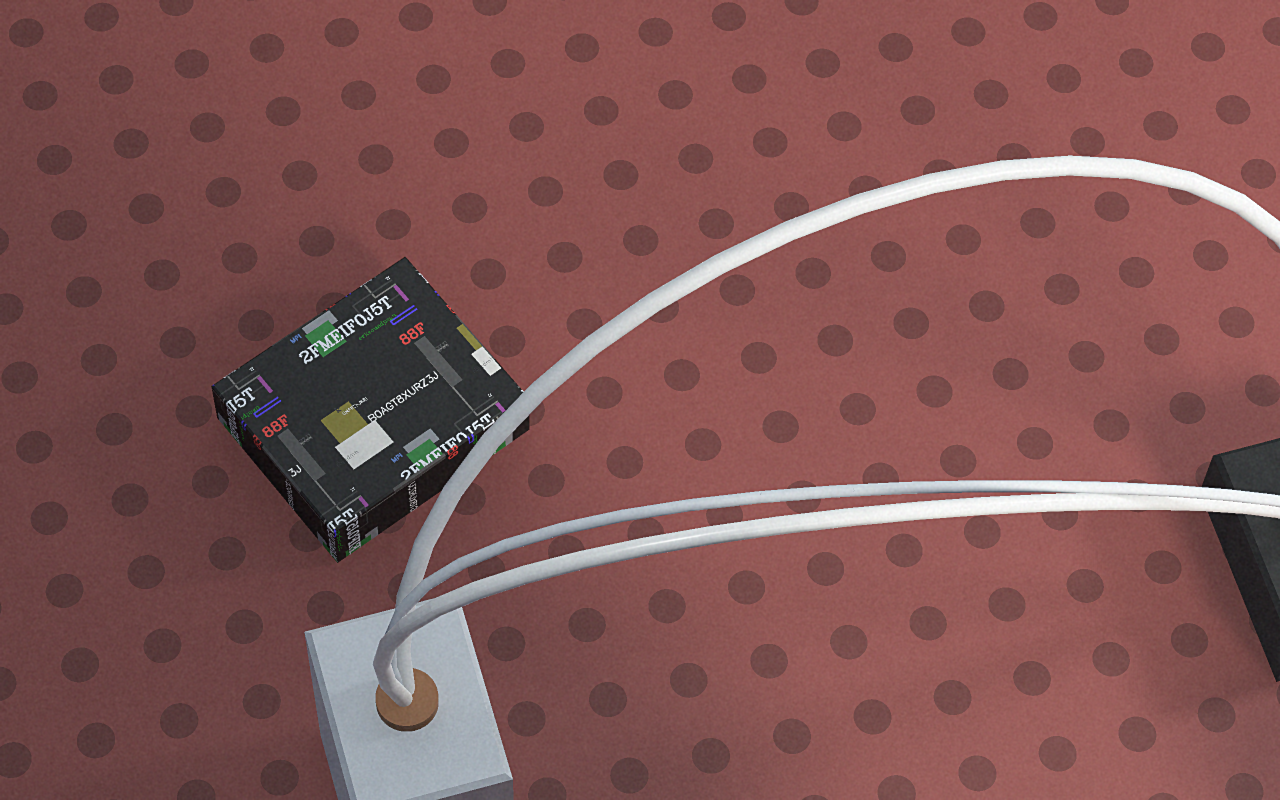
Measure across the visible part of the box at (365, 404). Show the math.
Actual size ≈ 9.1 cm
Edges: (271, 483), (464, 324)
Size in the image = √((464 − 271)² + (483 − 324)²) = 250 px
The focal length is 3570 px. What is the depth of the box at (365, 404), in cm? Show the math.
Depth = focal length × actual size / size in the image = 3570 × 9.1 / 250 = 129.9 cm
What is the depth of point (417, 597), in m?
1.132
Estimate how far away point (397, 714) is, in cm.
116.0
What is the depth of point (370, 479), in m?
1.280
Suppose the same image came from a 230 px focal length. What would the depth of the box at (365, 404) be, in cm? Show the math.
Depth = focal length × actual size / size in the image = 230 × 9.1 / 250 = 8.4 cm
